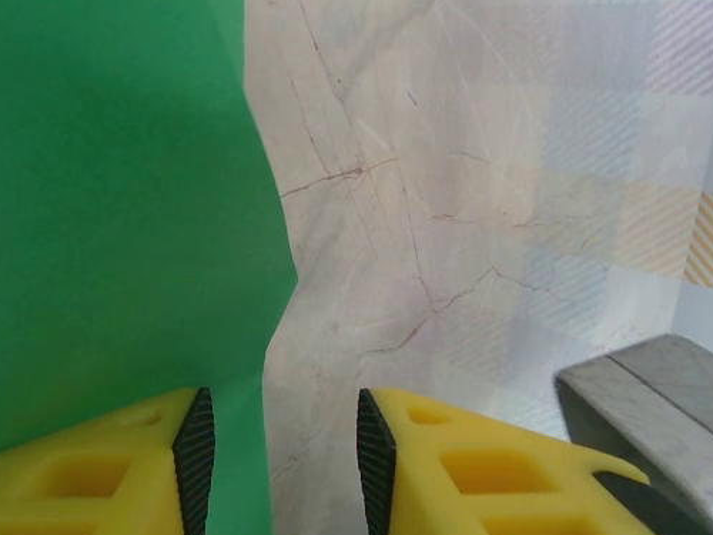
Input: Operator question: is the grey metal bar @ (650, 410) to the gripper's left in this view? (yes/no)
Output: No
